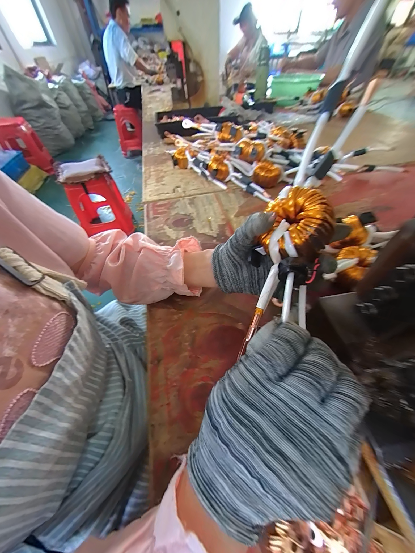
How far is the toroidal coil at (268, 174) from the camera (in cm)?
53.2
